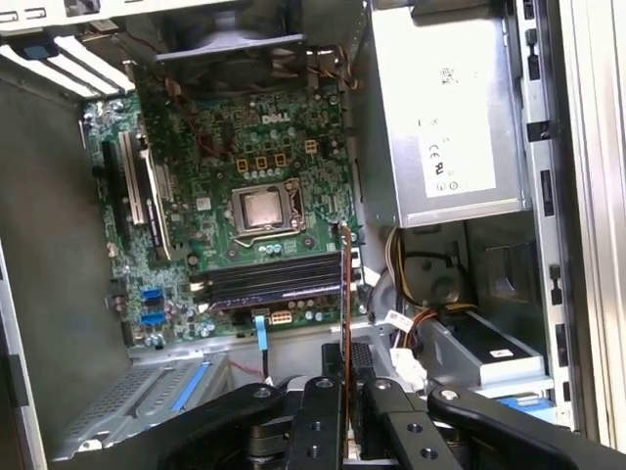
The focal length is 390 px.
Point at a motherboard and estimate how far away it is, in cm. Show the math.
Position in the image: (225, 195)
Endpoints: (103, 214), (352, 181)
Apparent size = √((352 - 103)² + (214 - 181)²) = 251 px
True size ≈ 24.3 cm
Depth = focal length × true size / apparent size = 390 × 24.3 / 251 = 37.8 cm
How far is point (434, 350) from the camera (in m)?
0.336
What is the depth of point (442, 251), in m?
0.388
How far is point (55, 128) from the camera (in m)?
0.327
